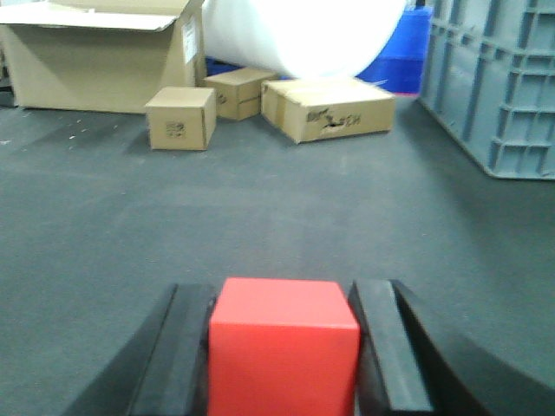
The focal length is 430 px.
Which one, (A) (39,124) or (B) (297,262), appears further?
(A) (39,124)

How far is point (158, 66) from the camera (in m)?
1.04

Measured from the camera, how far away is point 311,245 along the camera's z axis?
58.9 cm

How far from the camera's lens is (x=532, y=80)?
2.269ft

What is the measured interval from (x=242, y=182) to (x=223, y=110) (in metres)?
0.37

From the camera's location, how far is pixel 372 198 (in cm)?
70.9

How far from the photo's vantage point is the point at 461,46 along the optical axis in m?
0.94

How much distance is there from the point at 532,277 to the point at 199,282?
15.82 inches

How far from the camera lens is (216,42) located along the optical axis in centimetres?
120.9

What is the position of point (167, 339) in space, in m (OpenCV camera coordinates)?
(-0.022, 0.029, 0.085)

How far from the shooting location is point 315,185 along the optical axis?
2.466 feet

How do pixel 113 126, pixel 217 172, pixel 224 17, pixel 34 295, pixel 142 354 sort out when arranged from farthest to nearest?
pixel 224 17 → pixel 113 126 → pixel 217 172 → pixel 34 295 → pixel 142 354

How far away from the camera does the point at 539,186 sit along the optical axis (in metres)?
0.75

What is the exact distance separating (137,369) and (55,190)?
2.421ft

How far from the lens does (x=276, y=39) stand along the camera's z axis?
1.06m

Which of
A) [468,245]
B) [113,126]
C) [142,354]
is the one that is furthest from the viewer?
[113,126]

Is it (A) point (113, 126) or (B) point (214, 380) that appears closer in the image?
(B) point (214, 380)

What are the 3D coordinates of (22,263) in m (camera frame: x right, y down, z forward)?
(-0.323, 0.089, 0.551)

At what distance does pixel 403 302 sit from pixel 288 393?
0.03 m

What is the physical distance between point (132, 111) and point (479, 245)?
0.86 metres

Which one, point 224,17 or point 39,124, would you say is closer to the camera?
point 39,124

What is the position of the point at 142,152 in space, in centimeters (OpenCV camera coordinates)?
(-27.3, -8.3, 87.3)

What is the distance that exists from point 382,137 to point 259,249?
1.650ft
